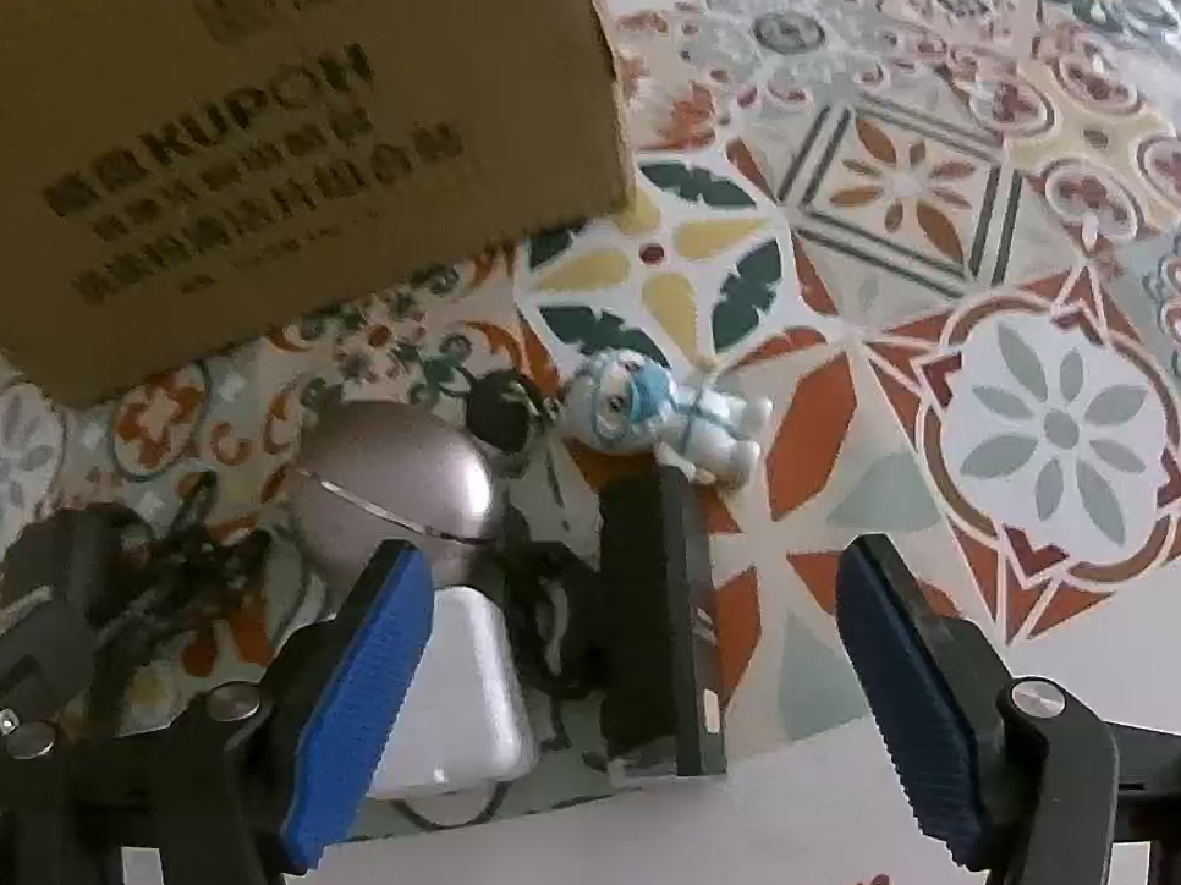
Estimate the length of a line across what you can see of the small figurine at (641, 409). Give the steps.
True size ≈ 5.0 cm
Opposite edges: (566, 386), (758, 445)
Size in the image = √((758 - 566)² + (445 - 386)²) = 201 px
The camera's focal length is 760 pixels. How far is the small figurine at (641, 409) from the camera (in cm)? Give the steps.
Depth = focal length · true size / size in the image = 760 · 5.0 / 201 = 18.9 cm
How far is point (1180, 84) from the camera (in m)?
0.26
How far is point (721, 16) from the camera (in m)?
0.31
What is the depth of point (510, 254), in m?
0.24
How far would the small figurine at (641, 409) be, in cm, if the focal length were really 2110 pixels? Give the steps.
Depth = focal length · true size / size in the image = 2110 · 5.0 / 201 = 52.5 cm
